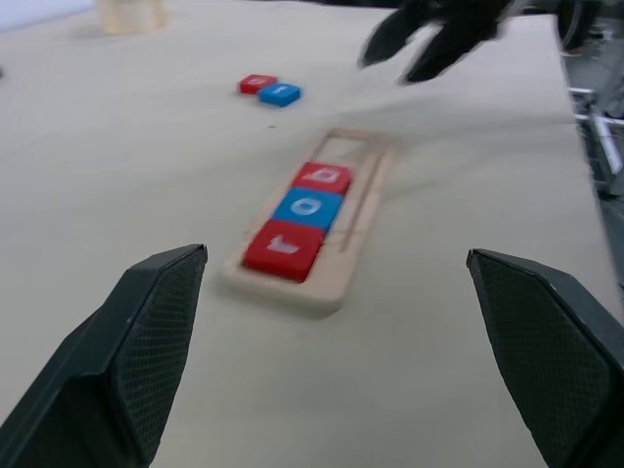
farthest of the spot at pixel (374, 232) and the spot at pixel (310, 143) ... the spot at pixel (310, 143)
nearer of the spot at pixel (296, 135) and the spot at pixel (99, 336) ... the spot at pixel (99, 336)
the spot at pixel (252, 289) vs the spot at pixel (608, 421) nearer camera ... the spot at pixel (608, 421)
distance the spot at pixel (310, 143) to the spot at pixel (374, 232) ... 4.5 in
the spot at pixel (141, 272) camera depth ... 2.9 in
